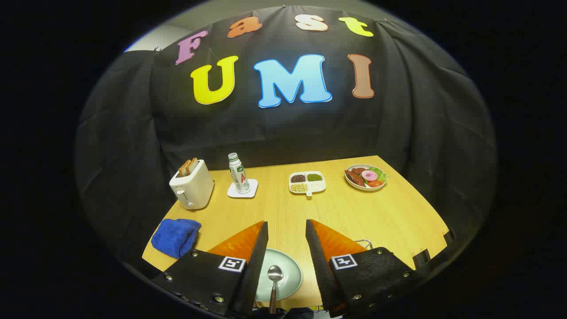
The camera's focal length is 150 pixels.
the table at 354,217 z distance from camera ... 40.8 centimeters.
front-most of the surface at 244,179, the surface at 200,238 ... The surface at 200,238.
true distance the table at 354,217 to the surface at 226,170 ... 69.1 centimeters.
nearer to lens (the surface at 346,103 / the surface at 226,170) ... The surface at 346,103.
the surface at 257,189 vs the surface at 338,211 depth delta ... 15.6 centimeters.
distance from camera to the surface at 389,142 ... 71.1 centimeters.
